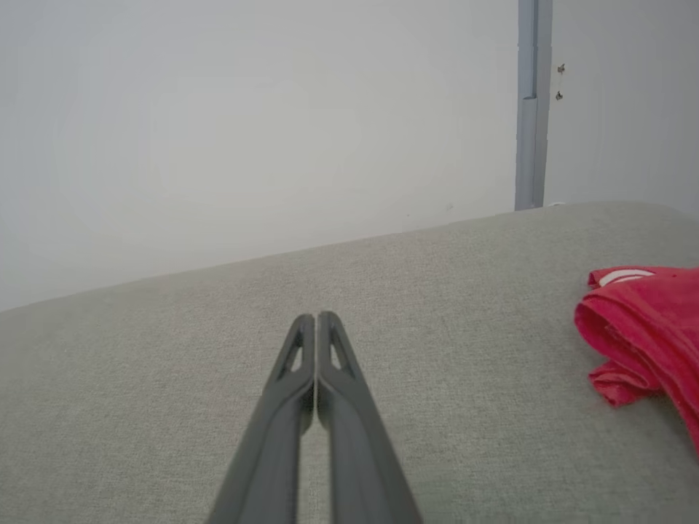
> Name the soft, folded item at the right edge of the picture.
A red cloth
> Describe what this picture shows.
A gripper with two dark grey fingers reaches over a plain grey surface with a crumpled red cloth on the right and a pale wall behind.
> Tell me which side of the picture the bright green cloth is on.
The cloth is red, and it's on the right.
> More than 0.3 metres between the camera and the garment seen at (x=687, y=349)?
no
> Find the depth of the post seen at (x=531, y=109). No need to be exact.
Depth: 0.60 metres.
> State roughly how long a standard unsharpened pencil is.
A standard unsharpened pencil is about 19 centimetres long.
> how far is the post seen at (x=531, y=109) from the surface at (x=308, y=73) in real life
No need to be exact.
roughly 0.36 metres
